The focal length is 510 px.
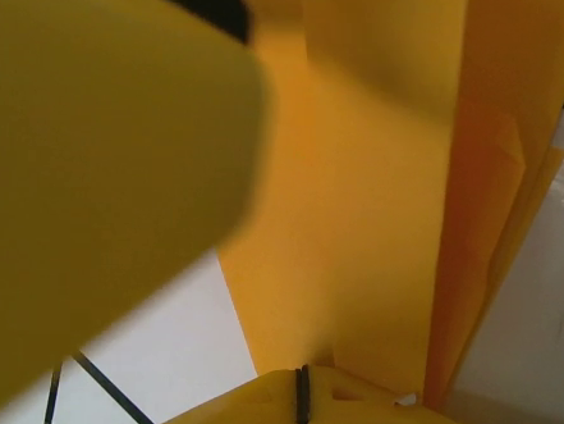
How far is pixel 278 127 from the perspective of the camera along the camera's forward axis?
9.4cm

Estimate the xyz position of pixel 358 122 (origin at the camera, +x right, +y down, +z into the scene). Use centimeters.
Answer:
(1.2, -1.4, 8.1)

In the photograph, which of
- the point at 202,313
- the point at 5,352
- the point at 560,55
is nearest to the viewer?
the point at 5,352

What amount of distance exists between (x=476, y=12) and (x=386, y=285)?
0.04 metres

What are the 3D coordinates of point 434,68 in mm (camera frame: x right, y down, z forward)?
(22, -20, 71)

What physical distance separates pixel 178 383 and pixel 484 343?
7.3cm

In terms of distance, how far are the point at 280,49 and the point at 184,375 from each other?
7.5 centimetres

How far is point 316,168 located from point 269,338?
1.39 inches

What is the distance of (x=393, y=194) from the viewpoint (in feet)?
0.25

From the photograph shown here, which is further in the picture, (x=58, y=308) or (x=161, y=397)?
(x=161, y=397)

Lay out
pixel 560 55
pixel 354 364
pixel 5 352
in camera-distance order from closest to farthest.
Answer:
pixel 5 352
pixel 560 55
pixel 354 364

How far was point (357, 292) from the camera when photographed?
83 mm

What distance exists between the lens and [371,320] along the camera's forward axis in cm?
8.2

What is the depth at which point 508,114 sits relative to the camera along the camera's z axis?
6.9 cm

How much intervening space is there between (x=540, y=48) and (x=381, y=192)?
0.03 m

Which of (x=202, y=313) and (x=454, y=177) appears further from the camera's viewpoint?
(x=202, y=313)

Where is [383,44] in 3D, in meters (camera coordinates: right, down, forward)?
(0.016, -0.026, 0.077)

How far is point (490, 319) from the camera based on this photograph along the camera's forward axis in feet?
0.25

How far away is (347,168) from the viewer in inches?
3.25

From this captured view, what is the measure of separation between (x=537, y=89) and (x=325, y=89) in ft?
0.11

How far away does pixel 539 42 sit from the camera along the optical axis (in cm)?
6.6

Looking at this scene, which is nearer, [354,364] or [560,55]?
[560,55]

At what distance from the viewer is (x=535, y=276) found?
71 mm
